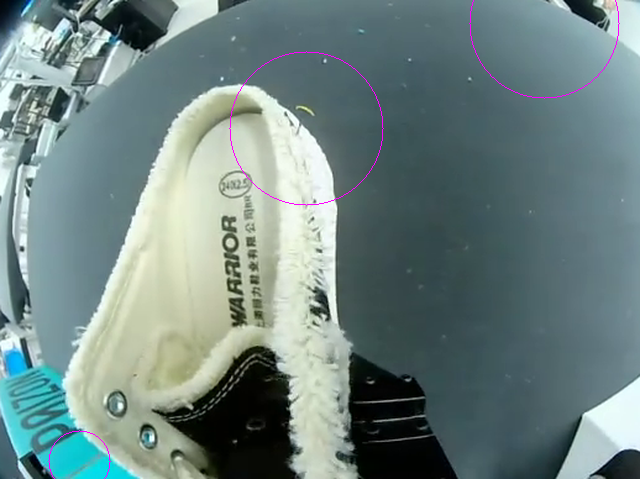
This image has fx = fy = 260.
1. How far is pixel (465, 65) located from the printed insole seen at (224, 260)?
around 17.4cm
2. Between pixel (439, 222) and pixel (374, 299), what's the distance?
around 4.9cm
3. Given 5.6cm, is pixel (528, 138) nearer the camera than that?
no
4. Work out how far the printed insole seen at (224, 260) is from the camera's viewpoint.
around 10.7cm
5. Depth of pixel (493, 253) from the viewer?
around 11.0cm
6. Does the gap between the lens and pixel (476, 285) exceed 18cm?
no
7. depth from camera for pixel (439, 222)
around 11.6cm
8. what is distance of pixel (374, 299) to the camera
around 12.1cm
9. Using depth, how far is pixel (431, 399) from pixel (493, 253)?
around 8.5cm
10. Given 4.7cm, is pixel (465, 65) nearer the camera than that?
no
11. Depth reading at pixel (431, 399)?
around 11.3cm
